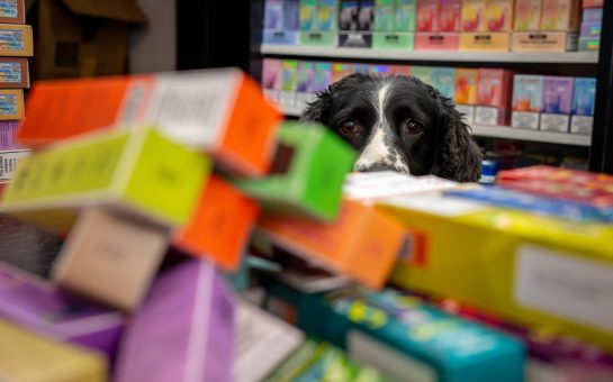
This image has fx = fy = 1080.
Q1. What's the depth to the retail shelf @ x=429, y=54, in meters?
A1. 2.08 m.

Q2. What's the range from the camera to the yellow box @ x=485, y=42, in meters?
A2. 2.01 m.

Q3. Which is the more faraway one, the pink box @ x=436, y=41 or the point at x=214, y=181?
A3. The pink box @ x=436, y=41.

